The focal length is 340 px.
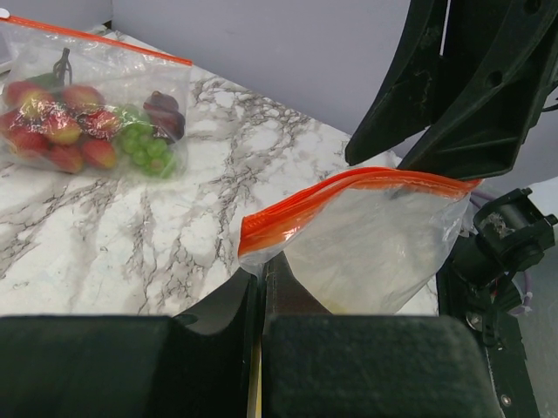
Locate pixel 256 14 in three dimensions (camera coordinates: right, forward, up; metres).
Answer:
(-0.048, 0.640, 0.377)

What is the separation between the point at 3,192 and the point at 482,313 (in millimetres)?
624

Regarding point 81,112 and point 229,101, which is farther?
point 229,101

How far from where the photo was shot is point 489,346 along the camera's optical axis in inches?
17.46

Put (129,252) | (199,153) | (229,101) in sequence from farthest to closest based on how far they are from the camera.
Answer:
(229,101) > (199,153) > (129,252)

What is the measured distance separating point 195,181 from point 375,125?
0.313m

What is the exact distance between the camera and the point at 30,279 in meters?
0.328

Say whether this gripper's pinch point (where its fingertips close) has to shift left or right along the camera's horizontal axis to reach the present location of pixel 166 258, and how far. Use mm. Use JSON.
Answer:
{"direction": "left", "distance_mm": 124}

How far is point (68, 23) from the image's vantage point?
62.0 centimetres

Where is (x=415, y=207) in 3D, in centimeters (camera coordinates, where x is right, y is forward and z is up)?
(7.9, 20.3, 0.4)

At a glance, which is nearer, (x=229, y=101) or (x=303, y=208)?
(x=303, y=208)

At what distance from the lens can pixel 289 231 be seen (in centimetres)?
11.6

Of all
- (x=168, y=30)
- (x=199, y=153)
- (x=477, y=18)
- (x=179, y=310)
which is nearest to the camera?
(x=477, y=18)

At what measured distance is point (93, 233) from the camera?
381 mm

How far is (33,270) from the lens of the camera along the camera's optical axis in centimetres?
33.4

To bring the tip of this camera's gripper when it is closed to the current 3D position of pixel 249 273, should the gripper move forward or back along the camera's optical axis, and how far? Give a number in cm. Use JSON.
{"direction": "back", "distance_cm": 4.0}

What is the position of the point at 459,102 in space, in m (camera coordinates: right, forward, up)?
(0.095, 0.182, 0.060)

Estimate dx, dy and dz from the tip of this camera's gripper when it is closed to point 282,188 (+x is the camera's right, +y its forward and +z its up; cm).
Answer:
(0.7, 38.0, 5.7)

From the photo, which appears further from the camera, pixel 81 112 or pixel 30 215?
pixel 81 112

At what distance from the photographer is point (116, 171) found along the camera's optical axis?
0.438m

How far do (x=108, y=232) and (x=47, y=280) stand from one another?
3.05 inches

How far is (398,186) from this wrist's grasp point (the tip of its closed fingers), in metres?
0.086

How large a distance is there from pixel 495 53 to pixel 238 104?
531 millimetres

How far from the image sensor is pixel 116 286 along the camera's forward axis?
35.0 cm

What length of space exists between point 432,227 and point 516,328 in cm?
38.5

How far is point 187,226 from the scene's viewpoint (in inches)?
16.83

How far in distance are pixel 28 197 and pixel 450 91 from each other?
43.6cm
